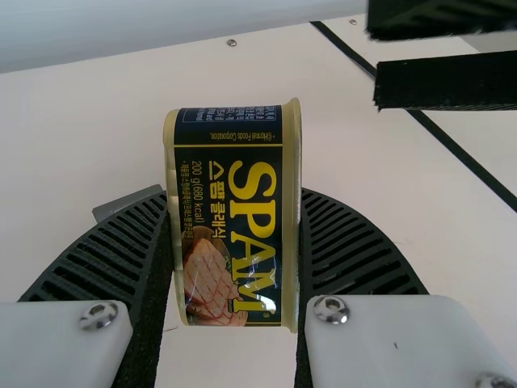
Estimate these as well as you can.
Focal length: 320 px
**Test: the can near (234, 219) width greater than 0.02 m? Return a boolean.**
true

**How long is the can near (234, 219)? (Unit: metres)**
0.081

